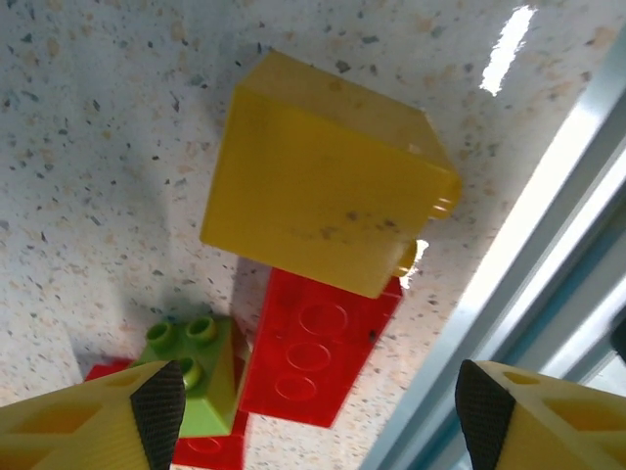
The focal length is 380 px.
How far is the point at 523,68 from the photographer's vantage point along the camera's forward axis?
0.081m

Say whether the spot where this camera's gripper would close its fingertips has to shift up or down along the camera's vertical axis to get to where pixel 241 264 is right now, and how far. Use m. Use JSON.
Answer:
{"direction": "up", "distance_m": 0.027}

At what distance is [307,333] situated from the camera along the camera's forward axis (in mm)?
101

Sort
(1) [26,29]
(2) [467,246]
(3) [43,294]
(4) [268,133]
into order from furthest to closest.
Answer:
1. (3) [43,294]
2. (2) [467,246]
3. (1) [26,29]
4. (4) [268,133]

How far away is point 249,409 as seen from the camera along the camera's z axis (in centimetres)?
12.2

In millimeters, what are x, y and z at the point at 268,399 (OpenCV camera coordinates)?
(-14, 50, 119)

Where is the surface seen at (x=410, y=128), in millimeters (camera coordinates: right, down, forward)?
(18, -21, 73)

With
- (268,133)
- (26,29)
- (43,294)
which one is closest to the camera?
(268,133)

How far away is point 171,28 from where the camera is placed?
0.082 meters

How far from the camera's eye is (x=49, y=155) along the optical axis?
102 mm

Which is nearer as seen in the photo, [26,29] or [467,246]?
[26,29]

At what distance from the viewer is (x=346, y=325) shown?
0.322 ft

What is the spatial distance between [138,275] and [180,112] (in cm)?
5.9

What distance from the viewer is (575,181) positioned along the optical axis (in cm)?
11.2

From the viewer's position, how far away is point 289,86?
0.066 metres

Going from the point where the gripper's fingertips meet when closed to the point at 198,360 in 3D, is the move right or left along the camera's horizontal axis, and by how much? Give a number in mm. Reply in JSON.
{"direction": "left", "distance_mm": 37}

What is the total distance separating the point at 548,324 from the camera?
137mm

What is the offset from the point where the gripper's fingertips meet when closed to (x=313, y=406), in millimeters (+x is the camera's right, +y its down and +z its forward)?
(-2, 18, 26)

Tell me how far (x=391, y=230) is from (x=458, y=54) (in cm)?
4.2

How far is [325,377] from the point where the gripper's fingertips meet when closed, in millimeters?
19

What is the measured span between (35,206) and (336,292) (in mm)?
92

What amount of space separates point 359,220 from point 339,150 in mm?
14

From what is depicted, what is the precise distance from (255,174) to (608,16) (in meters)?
0.076

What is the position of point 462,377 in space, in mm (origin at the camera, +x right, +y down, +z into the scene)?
(35, 33, 90)

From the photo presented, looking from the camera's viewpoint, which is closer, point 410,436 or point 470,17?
point 470,17

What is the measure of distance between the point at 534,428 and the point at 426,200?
4.1 cm

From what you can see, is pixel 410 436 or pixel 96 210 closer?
pixel 96 210
